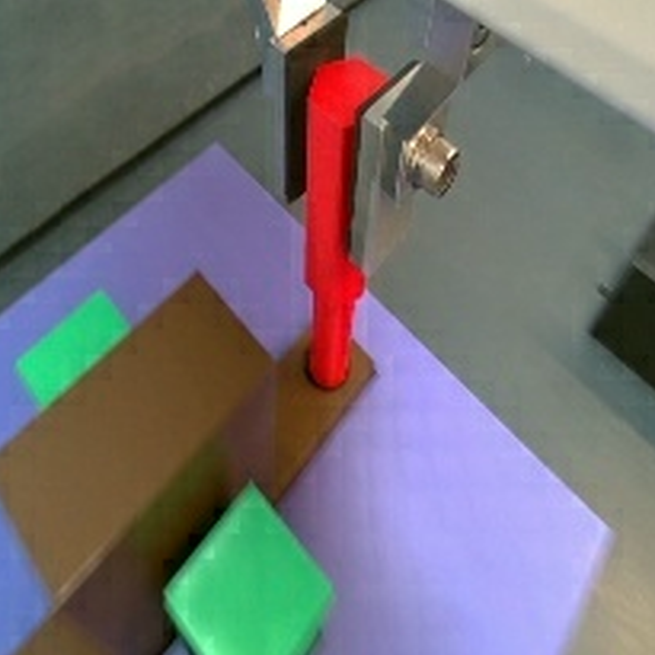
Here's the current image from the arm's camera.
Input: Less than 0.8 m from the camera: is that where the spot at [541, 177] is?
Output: yep
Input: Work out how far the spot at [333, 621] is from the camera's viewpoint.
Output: approx. 0.171 m
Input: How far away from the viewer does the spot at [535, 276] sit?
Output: approx. 0.323 m
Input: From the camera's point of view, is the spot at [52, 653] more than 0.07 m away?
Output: yep
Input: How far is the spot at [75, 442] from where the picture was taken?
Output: approx. 0.108 m
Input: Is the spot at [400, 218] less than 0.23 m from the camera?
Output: yep
